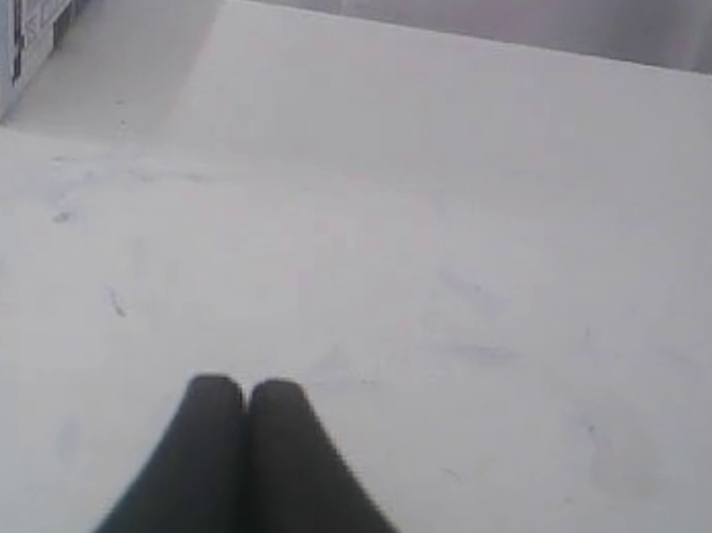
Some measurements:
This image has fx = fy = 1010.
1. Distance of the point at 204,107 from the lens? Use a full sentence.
From the viewpoint of this photo, the point at 204,107 is 0.567 m away.
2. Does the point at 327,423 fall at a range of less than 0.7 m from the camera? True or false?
true
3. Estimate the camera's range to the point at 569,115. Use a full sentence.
In this image, the depth of the point at 569,115 is roughly 0.643 m.
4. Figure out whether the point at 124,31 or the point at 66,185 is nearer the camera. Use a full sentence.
Of the point at 66,185 and the point at 124,31, the camera is closer to the point at 66,185.
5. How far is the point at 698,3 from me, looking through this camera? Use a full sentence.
The distance from the camera to the point at 698,3 is 0.788 m.
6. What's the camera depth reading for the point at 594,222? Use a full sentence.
Along the camera's viewing axis, the point at 594,222 is 0.541 m out.
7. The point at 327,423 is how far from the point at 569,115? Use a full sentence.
The segment joining the point at 569,115 and the point at 327,423 has a length of 0.331 m.
